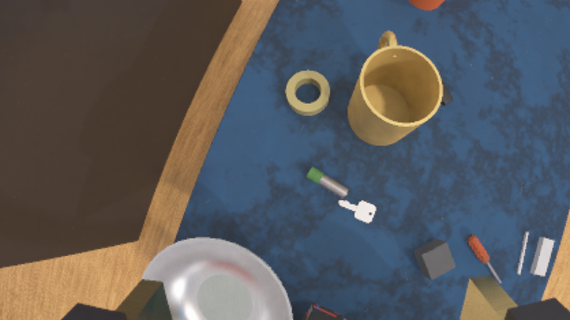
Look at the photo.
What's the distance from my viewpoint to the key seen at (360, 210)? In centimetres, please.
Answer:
Approximately 37.3 centimetres
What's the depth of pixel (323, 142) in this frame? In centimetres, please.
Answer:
Approximately 38.9 centimetres
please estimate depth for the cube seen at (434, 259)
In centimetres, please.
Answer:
Approximately 32.9 centimetres
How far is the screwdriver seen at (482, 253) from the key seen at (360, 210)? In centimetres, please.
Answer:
Approximately 16.7 centimetres
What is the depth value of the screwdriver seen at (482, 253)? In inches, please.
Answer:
Approximately 13.4 inches
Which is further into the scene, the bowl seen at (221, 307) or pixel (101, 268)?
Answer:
Pixel (101, 268)
